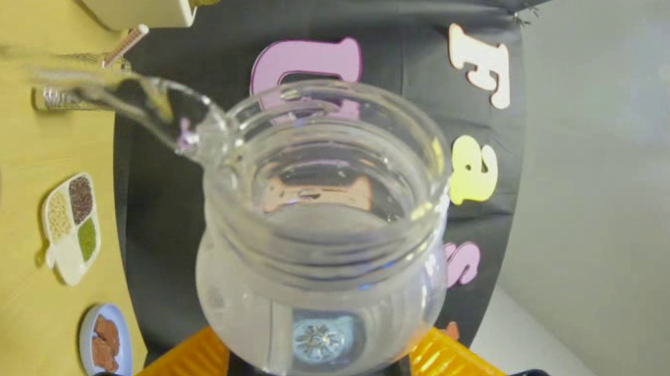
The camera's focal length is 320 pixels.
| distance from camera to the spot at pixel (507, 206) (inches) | 42.5 |
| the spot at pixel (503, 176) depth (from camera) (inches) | 41.9 |
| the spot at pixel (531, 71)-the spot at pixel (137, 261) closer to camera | spot at pixel (137, 261) |
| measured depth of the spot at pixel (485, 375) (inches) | 3.1 |
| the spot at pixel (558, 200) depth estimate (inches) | 54.8 |
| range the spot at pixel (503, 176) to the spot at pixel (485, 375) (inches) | 45.0 |
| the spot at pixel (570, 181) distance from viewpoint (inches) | 51.7 |
